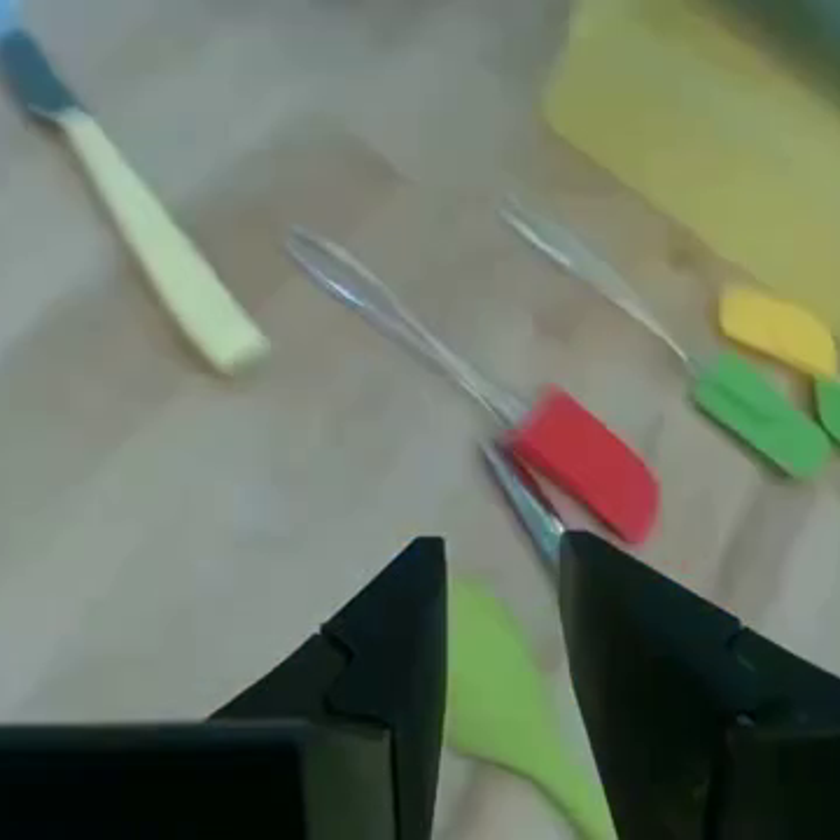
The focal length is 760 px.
On which side of the red spatula at pixel column 589, row 463, right or left as the camera sees it, should a brace go so it doesn't tip when the gripper pulls it sideways? Left
Which edge of the image, left or right, is the red spatula at pixel column 589, row 463 closer to than the gripper is? Right
Scanning upward from the bottom edge of the image, which of the red spatula at pixel column 589, row 463 or the green spoon at pixel column 495, row 684 do you hit last? The red spatula
